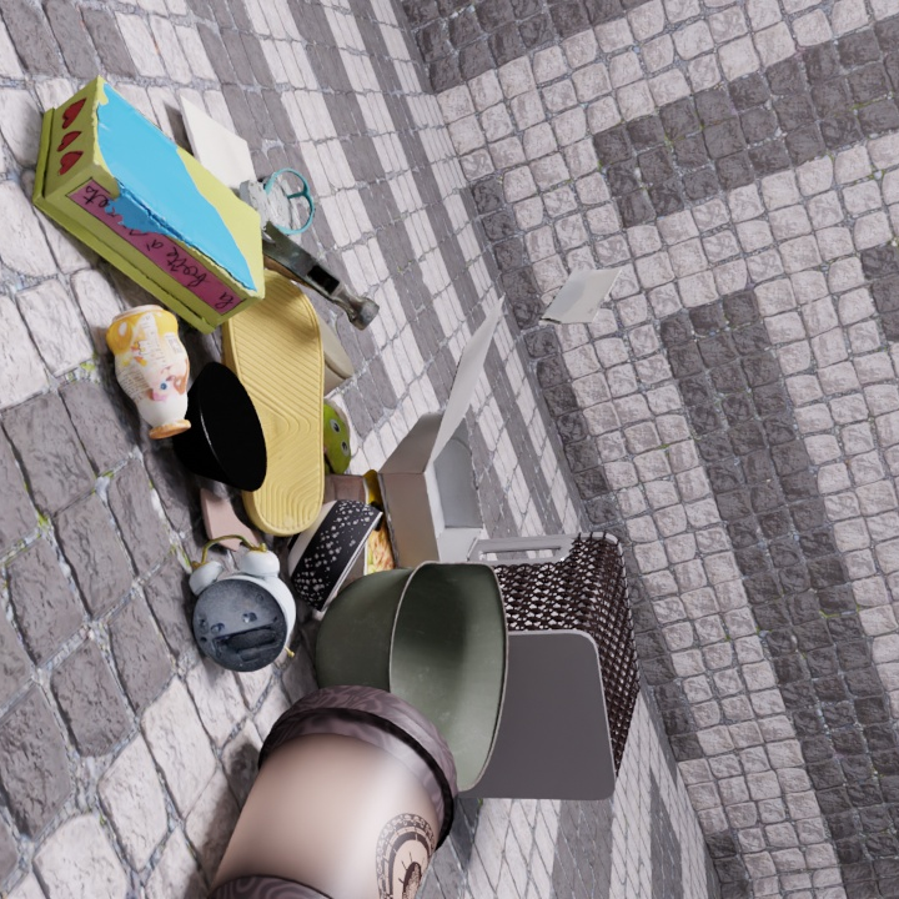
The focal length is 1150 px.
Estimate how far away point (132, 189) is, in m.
0.985
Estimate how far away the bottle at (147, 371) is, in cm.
97.3
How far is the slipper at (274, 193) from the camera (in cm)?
142.5
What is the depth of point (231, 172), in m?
1.342
